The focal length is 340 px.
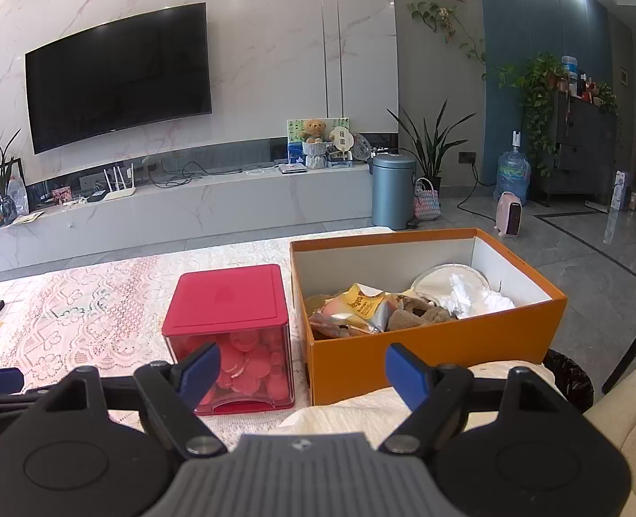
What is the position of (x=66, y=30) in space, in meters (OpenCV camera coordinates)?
(-1.507, -1.411, 1.255)

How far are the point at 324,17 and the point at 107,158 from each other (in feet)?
5.139

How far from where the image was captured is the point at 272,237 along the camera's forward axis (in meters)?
1.807

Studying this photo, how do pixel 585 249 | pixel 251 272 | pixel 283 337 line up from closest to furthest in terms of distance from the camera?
pixel 283 337, pixel 251 272, pixel 585 249

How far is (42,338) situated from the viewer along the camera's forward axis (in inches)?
16.49

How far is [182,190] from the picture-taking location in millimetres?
1699

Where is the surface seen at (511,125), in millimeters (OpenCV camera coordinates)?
(1525, -1051, 2201)

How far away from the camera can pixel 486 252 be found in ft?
1.519

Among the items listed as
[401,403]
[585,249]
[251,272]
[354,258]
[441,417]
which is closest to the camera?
[441,417]

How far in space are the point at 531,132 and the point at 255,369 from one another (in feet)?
9.106

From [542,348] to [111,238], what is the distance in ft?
6.537

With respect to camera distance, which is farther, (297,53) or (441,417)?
(297,53)

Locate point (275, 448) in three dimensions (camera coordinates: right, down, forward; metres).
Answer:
(-0.007, 0.034, 0.054)

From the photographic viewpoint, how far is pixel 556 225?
1931 millimetres

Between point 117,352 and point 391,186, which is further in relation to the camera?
point 391,186

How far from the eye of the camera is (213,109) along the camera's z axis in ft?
5.785

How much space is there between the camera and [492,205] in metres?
2.220

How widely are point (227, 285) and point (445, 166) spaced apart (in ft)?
7.544

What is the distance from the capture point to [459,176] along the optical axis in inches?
92.06

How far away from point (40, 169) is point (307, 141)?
1.756 meters

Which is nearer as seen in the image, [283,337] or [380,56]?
[283,337]

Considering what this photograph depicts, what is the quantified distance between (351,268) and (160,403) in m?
0.418

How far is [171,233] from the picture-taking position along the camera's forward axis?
1770 mm
